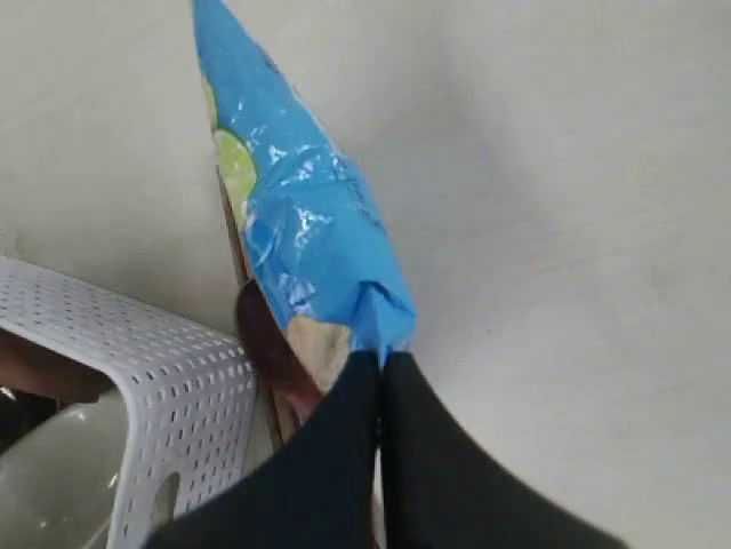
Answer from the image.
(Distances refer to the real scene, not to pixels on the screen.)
Operator: Find the distance between the spot at <520, 154> and the spot at <199, 427>.
Robot: ~165 millimetres.
Operator: Which is nearer in depth, the spot at <221, 502> or the spot at <520, 154>?
Robot: The spot at <221, 502>.
Operator: Depth to the spot at <403, 120>, please.
Robot: ~242 millimetres.
Operator: If you measured straight from the spot at <221, 502> to the spot at <712, 116> with a ruler, what would you get?
Robot: ~210 millimetres.
Operator: Along the viewing direction, how far away is the spot at <139, 436>?
Robot: ~182 millimetres.
Operator: Does the spot at <712, 116> fall at a range of less than 100 millimetres from the camera? (yes/no)
Robot: No.
